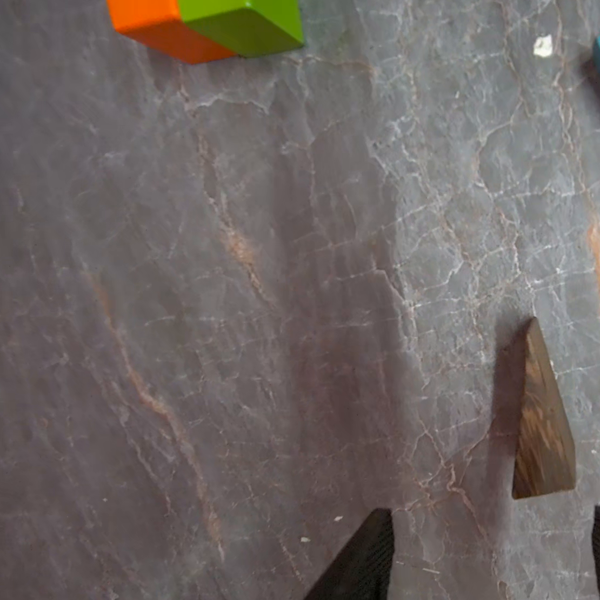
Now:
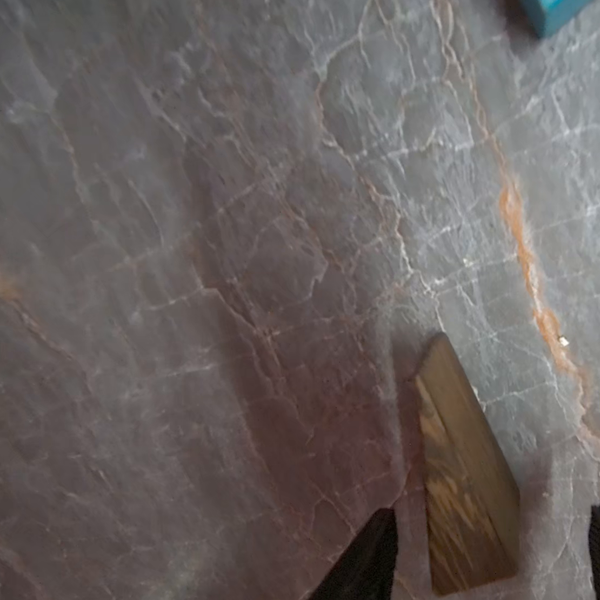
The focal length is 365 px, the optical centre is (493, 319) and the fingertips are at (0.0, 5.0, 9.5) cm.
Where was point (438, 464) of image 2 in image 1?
[532, 396]
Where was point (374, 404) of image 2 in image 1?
[476, 365]
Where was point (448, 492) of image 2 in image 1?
[536, 417]
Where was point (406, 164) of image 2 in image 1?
[527, 202]
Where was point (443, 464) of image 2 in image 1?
[536, 396]
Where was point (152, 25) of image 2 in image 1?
[383, 105]
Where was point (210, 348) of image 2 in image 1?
[370, 311]
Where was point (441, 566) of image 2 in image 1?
[522, 475]
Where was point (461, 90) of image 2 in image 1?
[571, 159]
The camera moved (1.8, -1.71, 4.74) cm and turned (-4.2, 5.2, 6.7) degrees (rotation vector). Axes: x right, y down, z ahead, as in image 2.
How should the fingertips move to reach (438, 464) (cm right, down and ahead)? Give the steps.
Same point in image 1: (532, 396)
Lens distortion: small
With the camera's turn undone = (532, 396) rotated by (4.2, -5.2, -6.7) degrees = (506, 365)
Shift in y = 365 - 464 = -99 px
Pixels from centre = 365 - 319 = 46 px
Depth = (focal length * move down - pixels from centre * move ahead) / shift = (365 * (-1.71) - 46 * 4.74) / (-99) = (-624.15 - 218.04) / (-99) = -842.19 / (-99) = 8.5 cm
Right of the camera ~ -1.3 cm
Down from the camera ~ 3.2 cm
From the fingertips = (right, down, depth) - fingertips = (-1.3, 3.2, 8.5) - (0.0, 5.0, 9.5) = (-1.3, -1.8, -1.0) cm
Between the fingers? no
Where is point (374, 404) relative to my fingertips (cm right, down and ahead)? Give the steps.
Same point in image 1: (476, 365)
Lens distortion: small
With the camera's turn undone = (476, 365) rotated by (4.2, -5.2, -6.7) degrees = (447, 342)
Shift in x = 447 - 374 = 73 px
Pixels from centre = 447 - 493 = -46 px
Depth = (focal length * move right - pixels from centre * move ahead) / shift = (365 * 1.8 - (-46) * 4.74) / 73 = (657 - (-218.04)) / 73 = 875.04 / 73 = 12.0 cm
Right of the camera ~ -3.9 cm
Down from the camera ~ 2.6 cm
From the fingertips = (right, down, depth) - fingertips = (-3.9, 2.6, 12.0) - (0.0, 5.0, 9.5) = (-3.9, -2.4, 2.5) cm
Between the fingers? no
